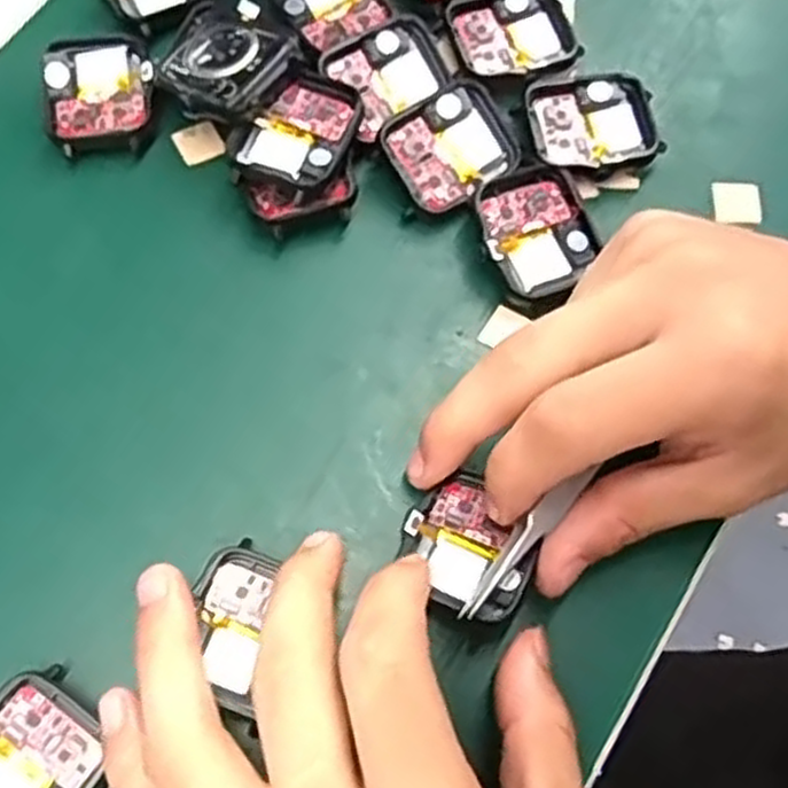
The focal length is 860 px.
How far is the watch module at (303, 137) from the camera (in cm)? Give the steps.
Endpoints: (302, 66), (252, 181)
Physical size ≈ 4.2 cm
Apparent size = √((302 - 252)² + (181 - 66)²) = 125 px
Depth = focal length × physical size / apparent size = 860 × 4.2 / 125 = 28.9 cm
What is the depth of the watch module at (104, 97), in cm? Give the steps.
Endpoints: (97, 37), (97, 152)
Physical size ≈ 4.0 cm
Apparent size = 152 - 37 = 115 px
Depth = focal length × physical size / apparent size = 860 × 4.0 / 115 = 29.9 cm
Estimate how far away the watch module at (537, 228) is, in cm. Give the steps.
Endpoints: (504, 174), (566, 297)
Physical size ≈ 4.5 cm
Apparent size = √((566 - 504)² + (297 - 174)²) = 138 px
Depth = focal length × physical size / apparent size = 860 × 4.5 / 138 = 28.0 cm
